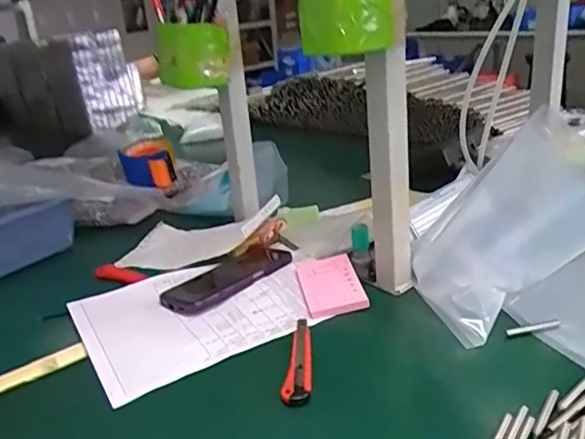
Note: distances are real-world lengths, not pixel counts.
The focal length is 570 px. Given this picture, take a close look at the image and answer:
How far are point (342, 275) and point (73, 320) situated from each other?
0.330 metres

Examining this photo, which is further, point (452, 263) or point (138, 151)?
point (138, 151)

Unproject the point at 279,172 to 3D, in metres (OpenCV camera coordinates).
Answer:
(-0.022, -0.081, 0.971)

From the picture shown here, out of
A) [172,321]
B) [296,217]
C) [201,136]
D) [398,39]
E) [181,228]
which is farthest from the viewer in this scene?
[201,136]

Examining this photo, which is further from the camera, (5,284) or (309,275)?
(5,284)

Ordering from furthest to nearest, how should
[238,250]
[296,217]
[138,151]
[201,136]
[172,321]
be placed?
[201,136] > [138,151] > [296,217] > [238,250] > [172,321]

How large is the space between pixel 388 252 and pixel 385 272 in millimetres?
27

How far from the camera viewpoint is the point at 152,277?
74.0cm

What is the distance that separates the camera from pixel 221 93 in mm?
846

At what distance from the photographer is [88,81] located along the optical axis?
6.120 feet

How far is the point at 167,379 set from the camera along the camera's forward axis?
0.555 meters

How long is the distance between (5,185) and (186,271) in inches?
14.20

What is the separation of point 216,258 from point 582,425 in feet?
1.555

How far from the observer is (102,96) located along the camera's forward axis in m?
1.835

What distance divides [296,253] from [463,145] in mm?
403

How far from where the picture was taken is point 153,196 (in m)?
0.990

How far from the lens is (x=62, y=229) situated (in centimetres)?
87.7

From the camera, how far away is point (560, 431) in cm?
43.9

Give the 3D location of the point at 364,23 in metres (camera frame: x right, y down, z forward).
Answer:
(0.064, -0.177, 0.511)

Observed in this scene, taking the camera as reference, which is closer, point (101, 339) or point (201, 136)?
point (101, 339)

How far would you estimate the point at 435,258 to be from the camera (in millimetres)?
628

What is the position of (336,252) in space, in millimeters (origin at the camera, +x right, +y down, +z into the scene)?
(58, 43, 743)

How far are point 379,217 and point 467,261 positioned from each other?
11.2 centimetres
